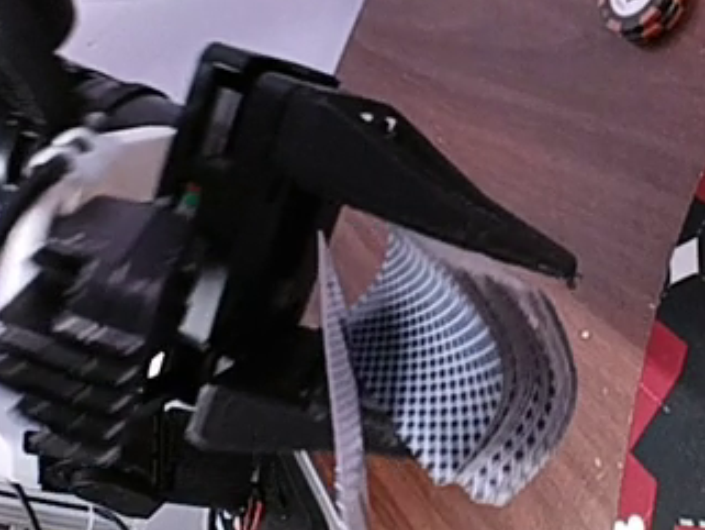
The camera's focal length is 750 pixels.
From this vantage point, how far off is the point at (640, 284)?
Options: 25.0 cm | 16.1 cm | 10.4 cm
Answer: 25.0 cm
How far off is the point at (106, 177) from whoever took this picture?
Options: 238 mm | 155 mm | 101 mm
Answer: 155 mm
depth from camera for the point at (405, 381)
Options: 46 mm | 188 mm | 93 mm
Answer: 188 mm
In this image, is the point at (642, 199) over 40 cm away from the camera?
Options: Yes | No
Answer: No
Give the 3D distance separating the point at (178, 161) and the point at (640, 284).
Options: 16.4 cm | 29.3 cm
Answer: 16.4 cm
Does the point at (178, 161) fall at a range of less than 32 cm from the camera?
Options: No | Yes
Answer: Yes
